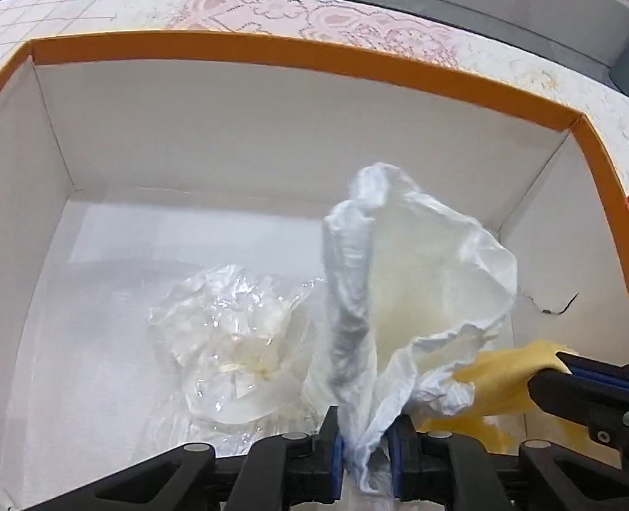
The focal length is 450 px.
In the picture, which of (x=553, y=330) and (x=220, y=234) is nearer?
(x=553, y=330)

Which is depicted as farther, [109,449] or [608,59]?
[608,59]

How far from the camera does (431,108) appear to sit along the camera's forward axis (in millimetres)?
214

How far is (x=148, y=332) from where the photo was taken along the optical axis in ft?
0.725

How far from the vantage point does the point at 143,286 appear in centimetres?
23.6

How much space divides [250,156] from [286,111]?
0.037 metres

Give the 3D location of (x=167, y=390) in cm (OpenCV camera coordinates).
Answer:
(-7.3, 6.3, 20.5)

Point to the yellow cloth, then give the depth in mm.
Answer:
[499,383], 147 mm

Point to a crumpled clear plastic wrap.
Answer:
(234,323)

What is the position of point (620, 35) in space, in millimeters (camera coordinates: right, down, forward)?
(1184, -953, 1360)

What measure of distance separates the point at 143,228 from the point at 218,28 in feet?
0.810

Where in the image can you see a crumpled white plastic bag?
(420, 281)

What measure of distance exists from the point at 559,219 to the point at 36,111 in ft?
0.969

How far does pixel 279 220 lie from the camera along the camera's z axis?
26.8 cm

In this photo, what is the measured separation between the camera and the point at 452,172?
0.815ft

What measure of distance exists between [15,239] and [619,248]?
300 millimetres

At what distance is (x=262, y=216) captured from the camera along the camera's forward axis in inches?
10.57

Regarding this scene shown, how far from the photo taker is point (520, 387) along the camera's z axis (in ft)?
0.478

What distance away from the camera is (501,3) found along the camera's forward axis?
1424 mm
